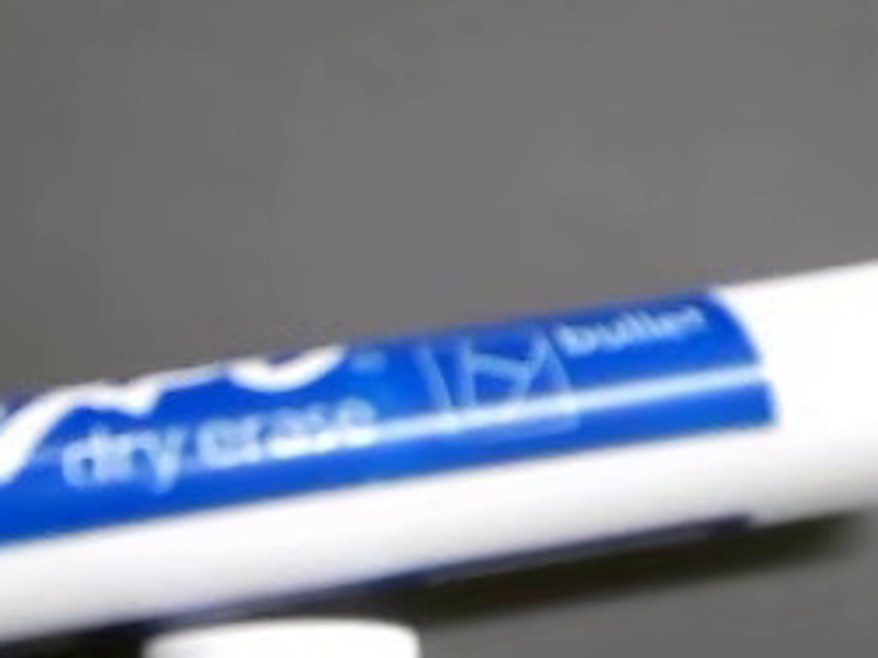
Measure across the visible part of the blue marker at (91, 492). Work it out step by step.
Physical span ~ 1.6 cm
Endpoints: (76, 385), (110, 624)
Span in pixels = sqrt((110 - 76)**2 + (624 - 385)**2) = 241 px
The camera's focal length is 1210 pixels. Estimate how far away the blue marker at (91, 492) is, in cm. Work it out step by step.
Depth = focal length * physical span / span in pixels = 1210 * 1.6 / 241 = 8.0 cm
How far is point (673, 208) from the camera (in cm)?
10.9
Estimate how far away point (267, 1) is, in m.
0.11
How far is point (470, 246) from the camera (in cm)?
10.6
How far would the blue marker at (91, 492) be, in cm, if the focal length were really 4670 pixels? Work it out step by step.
Depth = focal length * physical span / span in pixels = 4670 * 1.6 / 241 = 31.0 cm
